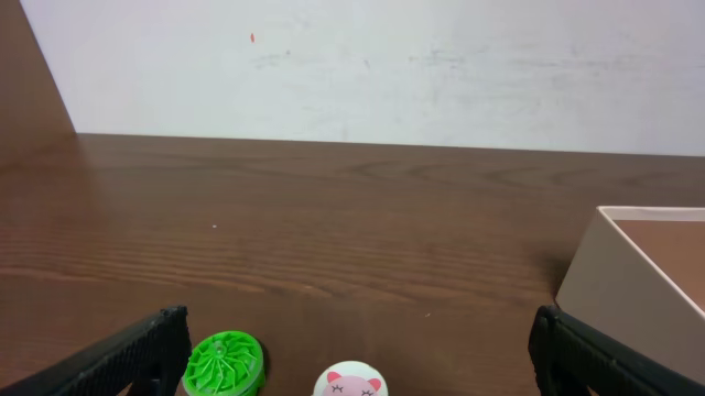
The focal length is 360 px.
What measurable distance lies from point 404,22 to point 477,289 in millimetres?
386

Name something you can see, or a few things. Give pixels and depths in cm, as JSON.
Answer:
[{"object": "plain white wall", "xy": [441, 66], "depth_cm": 53.9}]

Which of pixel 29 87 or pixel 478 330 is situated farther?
pixel 29 87

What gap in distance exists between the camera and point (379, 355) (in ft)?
0.891

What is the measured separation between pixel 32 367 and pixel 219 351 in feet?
0.476

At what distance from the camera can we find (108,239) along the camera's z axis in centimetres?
38.5

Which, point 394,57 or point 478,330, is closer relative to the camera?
point 478,330

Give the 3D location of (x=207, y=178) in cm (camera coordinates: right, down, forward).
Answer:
(-20.8, -2.8, 50.4)

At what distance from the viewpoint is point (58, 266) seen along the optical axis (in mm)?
347

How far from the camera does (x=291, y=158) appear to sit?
56.2 centimetres

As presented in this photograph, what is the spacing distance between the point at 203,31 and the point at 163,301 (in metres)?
0.418

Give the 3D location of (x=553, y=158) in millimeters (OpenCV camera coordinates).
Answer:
(320, -64, 574)

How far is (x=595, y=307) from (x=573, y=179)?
304mm

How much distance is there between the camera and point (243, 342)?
0.253 meters

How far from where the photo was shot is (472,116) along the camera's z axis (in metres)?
0.576

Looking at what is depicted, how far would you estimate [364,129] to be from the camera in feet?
1.967

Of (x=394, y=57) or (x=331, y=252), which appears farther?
(x=394, y=57)

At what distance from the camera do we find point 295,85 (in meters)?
0.570
